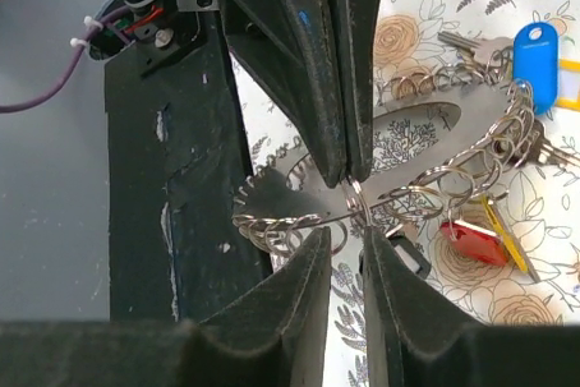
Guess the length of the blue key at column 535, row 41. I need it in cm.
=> 4.2 cm.
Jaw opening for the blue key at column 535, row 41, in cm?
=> 2.1 cm.
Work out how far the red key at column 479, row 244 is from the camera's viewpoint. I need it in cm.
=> 21.5 cm.
